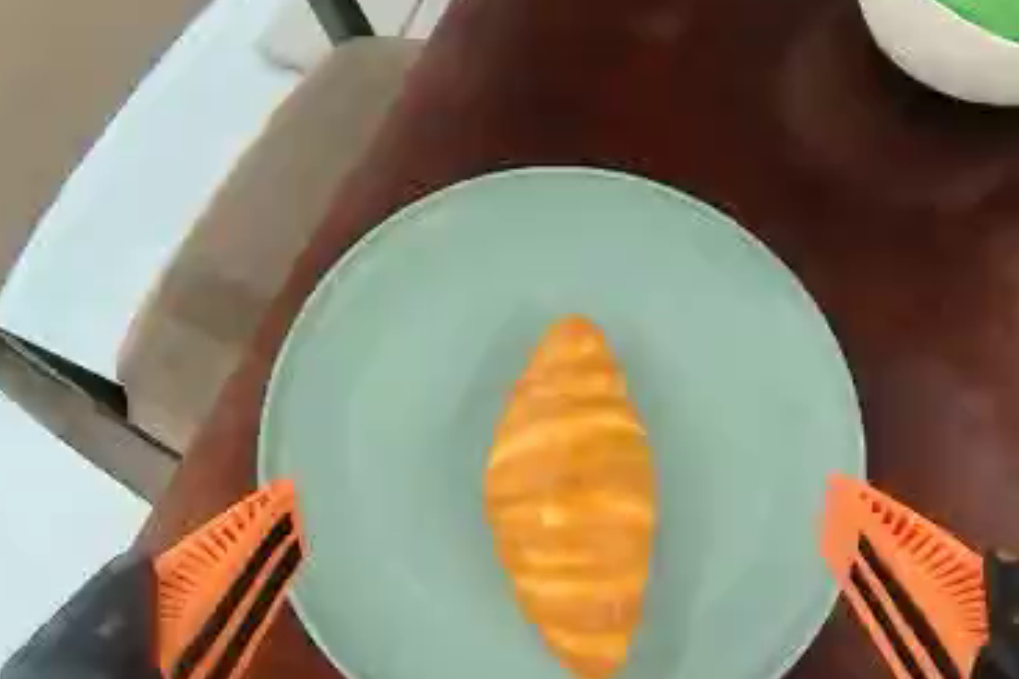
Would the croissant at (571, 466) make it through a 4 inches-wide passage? yep
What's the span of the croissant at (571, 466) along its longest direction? Judging from the image, the croissant at (571, 466) is about 5.6 inches long.
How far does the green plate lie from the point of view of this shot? Along the camera's viewing axis, the green plate is 12.1 inches out.
